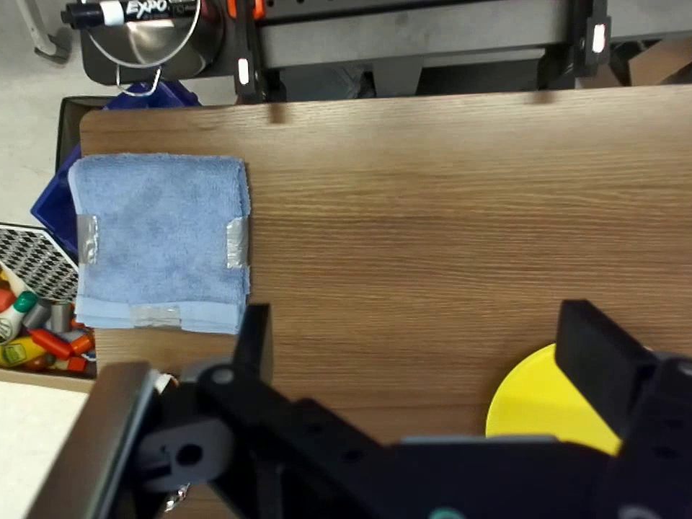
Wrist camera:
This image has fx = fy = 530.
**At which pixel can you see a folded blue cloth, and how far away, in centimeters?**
column 160, row 238, 48.2 cm

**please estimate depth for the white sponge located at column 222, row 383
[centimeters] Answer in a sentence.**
The camera can't see the white sponge from here.

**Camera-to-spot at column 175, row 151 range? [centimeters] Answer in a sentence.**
The spot at column 175, row 151 lies at roughly 49.1 cm from the camera.

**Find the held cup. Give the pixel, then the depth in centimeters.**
I can't find the held cup in this picture.

